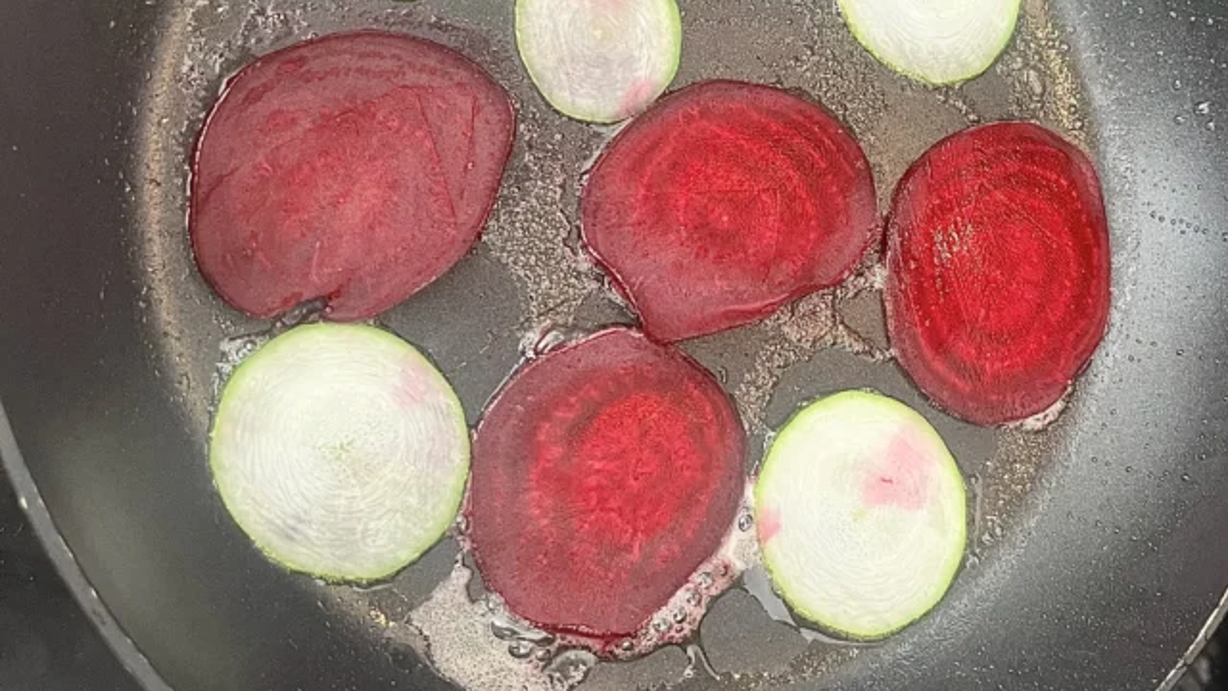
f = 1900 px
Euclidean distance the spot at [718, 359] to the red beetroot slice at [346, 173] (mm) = 87
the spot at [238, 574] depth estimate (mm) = 368
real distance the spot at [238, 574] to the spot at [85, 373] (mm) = 49
